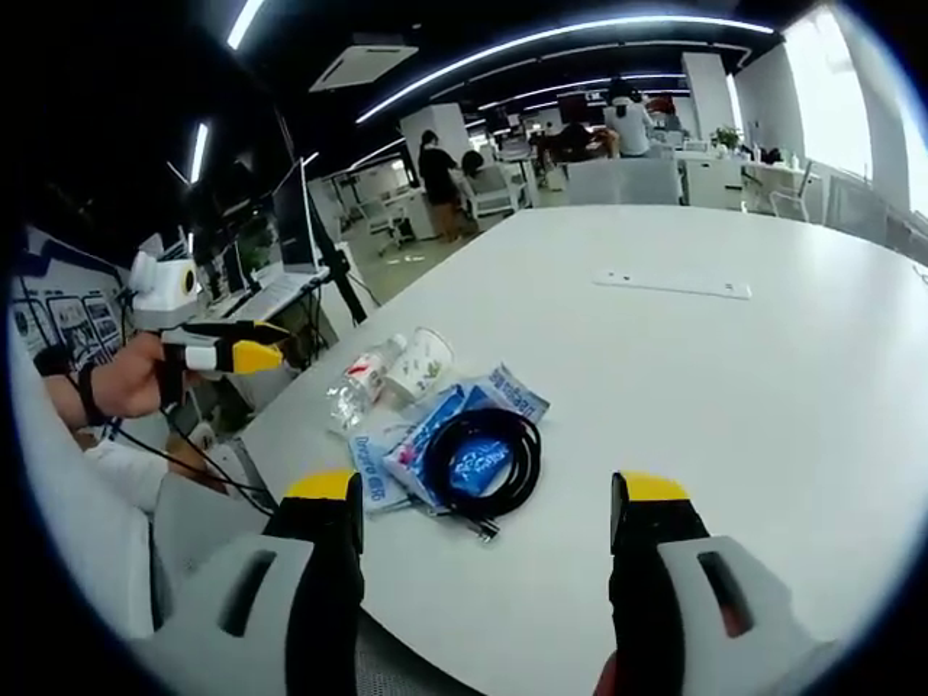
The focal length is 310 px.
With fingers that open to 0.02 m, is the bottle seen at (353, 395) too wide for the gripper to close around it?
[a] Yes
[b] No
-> [a] Yes
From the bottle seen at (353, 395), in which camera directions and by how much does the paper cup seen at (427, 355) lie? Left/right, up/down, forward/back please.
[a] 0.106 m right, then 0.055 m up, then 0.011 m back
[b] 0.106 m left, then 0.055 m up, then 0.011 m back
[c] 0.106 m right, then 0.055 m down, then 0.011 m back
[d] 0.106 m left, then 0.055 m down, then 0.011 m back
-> [a] 0.106 m right, then 0.055 m up, then 0.011 m back
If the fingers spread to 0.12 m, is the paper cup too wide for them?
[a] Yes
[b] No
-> [b] No
